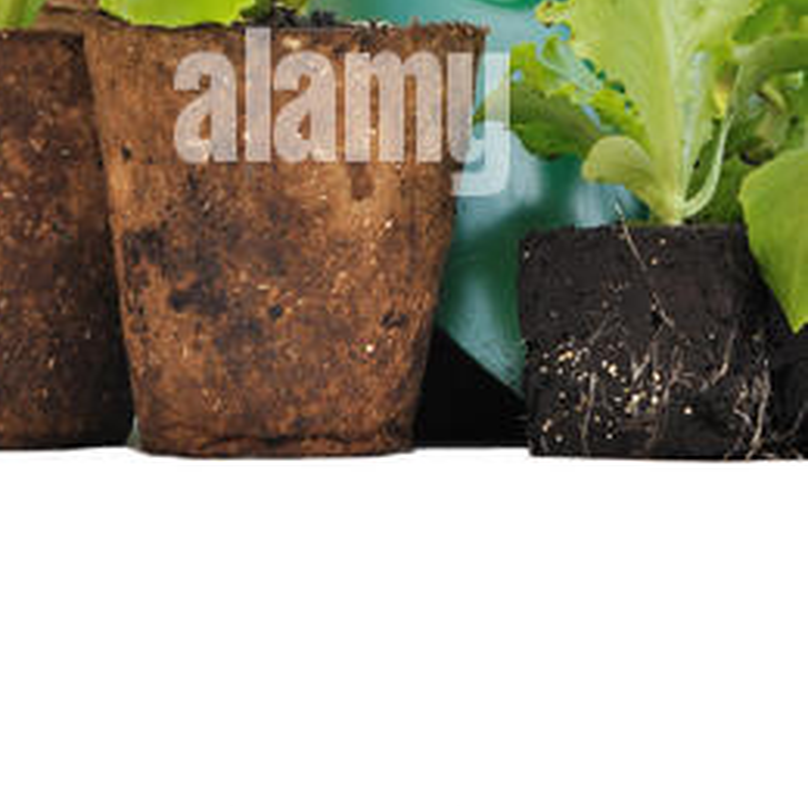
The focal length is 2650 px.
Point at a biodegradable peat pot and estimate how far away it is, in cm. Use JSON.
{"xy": [271, 256], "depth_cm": 51.7}
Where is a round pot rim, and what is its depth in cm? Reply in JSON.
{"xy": [281, 26], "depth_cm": 52.0}
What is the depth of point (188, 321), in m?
0.521
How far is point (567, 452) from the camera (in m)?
0.529
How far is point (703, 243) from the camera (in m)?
0.517
